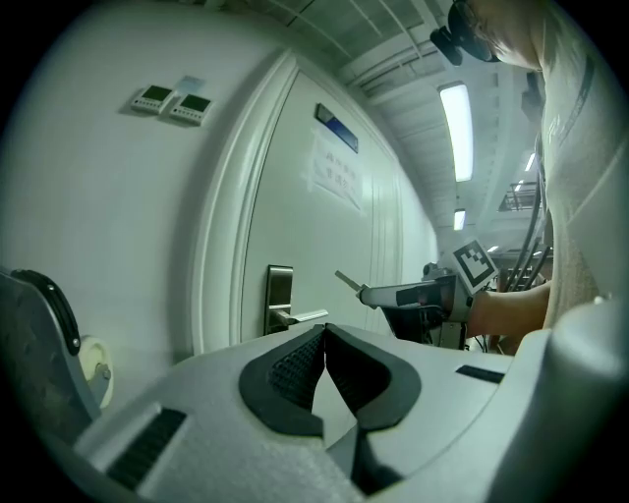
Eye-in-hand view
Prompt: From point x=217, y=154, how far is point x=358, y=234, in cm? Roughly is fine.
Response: 56

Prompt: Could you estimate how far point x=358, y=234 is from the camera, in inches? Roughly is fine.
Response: 25

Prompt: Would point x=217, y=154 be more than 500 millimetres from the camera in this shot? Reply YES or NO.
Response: NO.

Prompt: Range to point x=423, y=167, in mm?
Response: 1602

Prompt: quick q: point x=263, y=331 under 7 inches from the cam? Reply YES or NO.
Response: NO.

